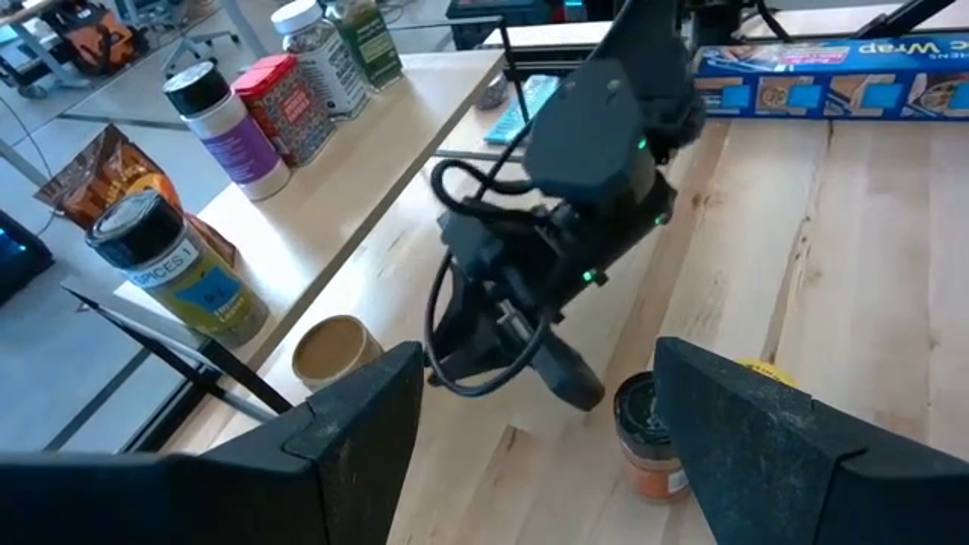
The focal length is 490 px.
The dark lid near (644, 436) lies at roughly twenty-six centimetres from the camera.
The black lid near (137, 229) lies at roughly twenty-six centimetres from the camera.
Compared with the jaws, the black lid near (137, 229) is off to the left.
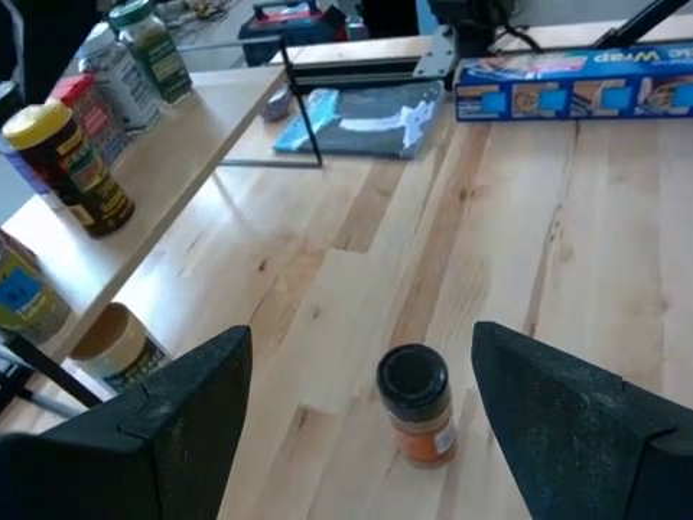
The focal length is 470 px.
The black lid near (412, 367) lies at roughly twenty-nine centimetres from the camera.
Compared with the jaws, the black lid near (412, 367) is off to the right.
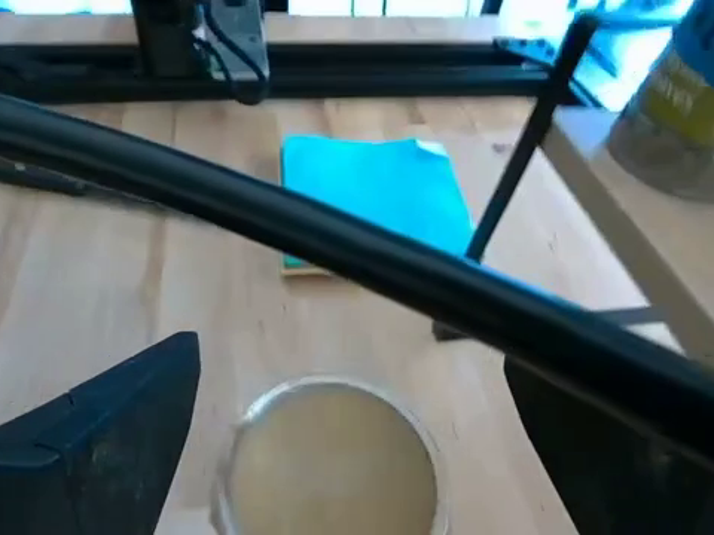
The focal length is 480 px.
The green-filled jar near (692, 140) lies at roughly thirteen centimetres from the camera.
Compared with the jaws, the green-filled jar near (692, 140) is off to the right.
